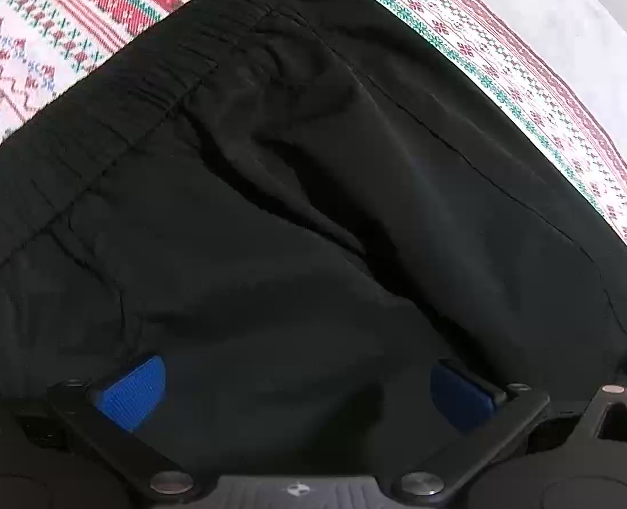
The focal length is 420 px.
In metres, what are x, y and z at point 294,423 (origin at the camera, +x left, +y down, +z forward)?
(0.007, 0.062, 0.147)

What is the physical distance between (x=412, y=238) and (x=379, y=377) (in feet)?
0.20

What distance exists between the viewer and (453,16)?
0.945 feet

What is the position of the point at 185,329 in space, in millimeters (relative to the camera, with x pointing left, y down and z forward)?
(47, 27, 147)

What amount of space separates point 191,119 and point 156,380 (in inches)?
4.46

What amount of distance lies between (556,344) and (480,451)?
15.9cm

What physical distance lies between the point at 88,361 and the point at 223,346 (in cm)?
5.0

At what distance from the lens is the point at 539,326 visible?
0.628 ft

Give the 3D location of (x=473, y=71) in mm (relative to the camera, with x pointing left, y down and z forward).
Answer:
(-111, -127, 259)

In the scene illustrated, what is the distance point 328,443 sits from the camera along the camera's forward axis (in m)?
0.15

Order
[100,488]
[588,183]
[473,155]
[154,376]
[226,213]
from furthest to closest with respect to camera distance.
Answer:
[588,183] > [473,155] > [226,213] > [154,376] > [100,488]

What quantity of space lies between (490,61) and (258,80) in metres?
0.20

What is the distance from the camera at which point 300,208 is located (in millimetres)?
176

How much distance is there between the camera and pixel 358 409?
6.14 inches

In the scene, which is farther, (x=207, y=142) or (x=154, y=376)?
(x=207, y=142)

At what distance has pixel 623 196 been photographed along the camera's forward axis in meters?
0.31

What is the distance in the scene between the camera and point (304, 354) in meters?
0.16

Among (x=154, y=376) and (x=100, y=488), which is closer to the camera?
(x=100, y=488)

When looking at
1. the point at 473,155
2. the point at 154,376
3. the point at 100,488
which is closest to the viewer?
the point at 100,488

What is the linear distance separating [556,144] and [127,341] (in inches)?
12.05

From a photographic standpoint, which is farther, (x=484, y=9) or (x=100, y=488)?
(x=484, y=9)

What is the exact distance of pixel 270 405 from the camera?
0.15 metres

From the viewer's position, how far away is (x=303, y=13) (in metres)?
0.21
